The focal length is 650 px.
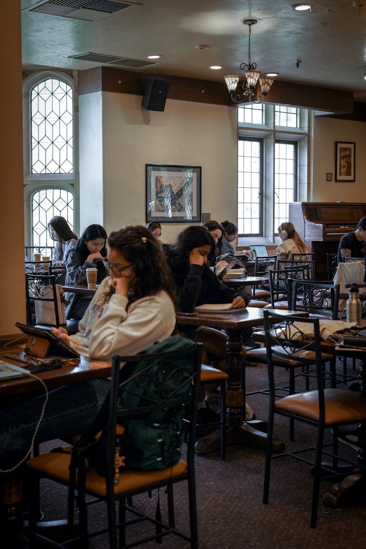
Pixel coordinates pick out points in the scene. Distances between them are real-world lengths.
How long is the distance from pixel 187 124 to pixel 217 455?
7018mm

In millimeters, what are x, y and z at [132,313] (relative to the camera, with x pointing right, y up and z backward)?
(-202, -156, -2592)

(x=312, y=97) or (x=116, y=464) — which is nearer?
(x=116, y=464)

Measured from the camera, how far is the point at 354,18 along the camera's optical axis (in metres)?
7.04

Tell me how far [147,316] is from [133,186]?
7.05 m

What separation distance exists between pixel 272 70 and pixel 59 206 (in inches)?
149

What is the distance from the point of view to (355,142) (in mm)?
12852

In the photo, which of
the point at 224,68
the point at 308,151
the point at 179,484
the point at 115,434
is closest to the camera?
the point at 115,434

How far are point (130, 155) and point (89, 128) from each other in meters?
0.69

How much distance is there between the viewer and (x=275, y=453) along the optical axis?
3691 millimetres

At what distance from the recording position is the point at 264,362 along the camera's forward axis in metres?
3.87

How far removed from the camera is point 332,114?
12305mm

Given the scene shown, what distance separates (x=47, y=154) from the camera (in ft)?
31.8

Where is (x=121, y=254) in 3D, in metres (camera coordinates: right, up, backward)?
(-0.25, 0.08, -2.69)

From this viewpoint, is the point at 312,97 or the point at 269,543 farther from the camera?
the point at 312,97

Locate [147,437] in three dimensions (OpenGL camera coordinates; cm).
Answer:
(-12, -55, -218)

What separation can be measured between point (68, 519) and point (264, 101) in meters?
8.71

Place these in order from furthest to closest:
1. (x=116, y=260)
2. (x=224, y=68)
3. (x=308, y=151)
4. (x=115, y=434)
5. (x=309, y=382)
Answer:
1. (x=308, y=151)
2. (x=224, y=68)
3. (x=309, y=382)
4. (x=116, y=260)
5. (x=115, y=434)

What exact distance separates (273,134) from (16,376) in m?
10.2

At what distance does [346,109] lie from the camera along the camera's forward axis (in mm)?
11562

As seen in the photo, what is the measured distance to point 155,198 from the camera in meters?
9.69

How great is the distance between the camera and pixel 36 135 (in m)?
9.66

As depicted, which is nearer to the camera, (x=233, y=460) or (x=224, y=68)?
(x=233, y=460)
